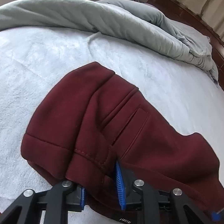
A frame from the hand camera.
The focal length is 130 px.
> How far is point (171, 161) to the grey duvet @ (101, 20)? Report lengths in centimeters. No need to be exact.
45 centimeters
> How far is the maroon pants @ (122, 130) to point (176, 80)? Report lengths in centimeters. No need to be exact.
47 centimeters
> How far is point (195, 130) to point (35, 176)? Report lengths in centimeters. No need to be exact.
41 centimeters
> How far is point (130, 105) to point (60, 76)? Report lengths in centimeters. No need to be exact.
13 centimeters
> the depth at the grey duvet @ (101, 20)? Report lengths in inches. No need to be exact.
14 inches
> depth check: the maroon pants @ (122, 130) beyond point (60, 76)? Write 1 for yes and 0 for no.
0
